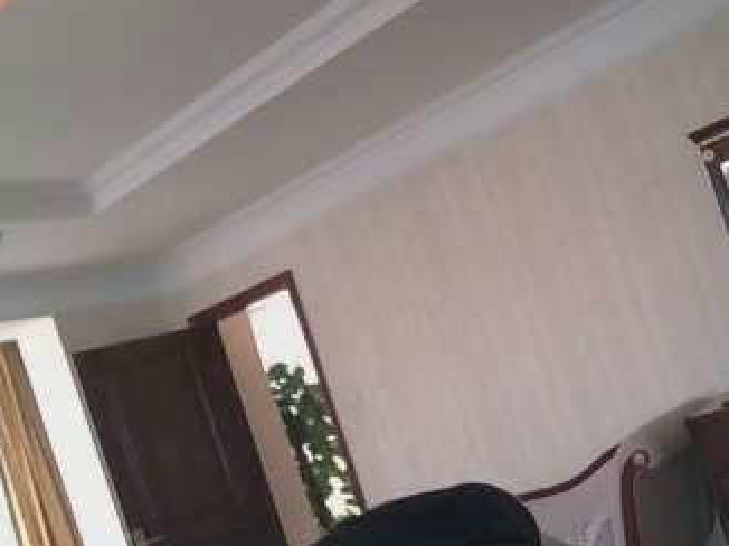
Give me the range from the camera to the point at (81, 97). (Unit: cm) 323 centimetres
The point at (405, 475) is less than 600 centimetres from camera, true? Yes
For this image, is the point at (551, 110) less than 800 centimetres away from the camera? Yes
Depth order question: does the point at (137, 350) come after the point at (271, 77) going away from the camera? Yes
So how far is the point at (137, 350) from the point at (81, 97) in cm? 200 centimetres
